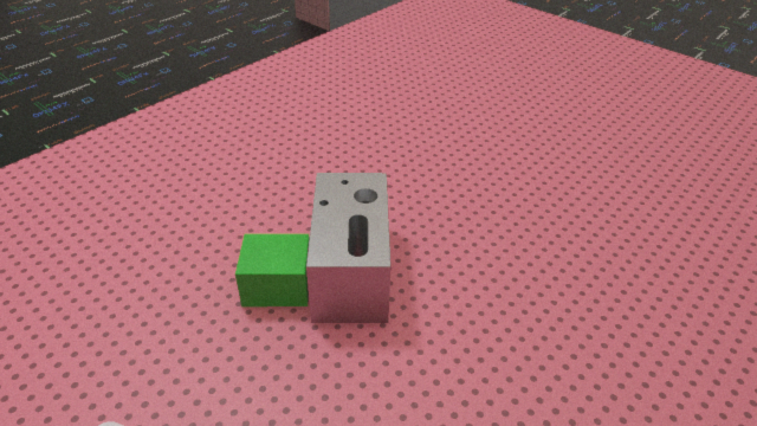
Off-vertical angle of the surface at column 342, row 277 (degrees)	0 deg
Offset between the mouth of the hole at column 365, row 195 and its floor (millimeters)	17 mm
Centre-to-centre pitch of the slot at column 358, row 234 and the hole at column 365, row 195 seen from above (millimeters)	59 mm
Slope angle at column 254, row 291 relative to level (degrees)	90 deg
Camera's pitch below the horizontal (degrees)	40 deg
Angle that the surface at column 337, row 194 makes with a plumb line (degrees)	90 deg
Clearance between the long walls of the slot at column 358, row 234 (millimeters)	19 mm
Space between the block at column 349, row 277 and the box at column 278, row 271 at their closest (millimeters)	5 mm
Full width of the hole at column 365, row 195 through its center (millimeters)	25 mm
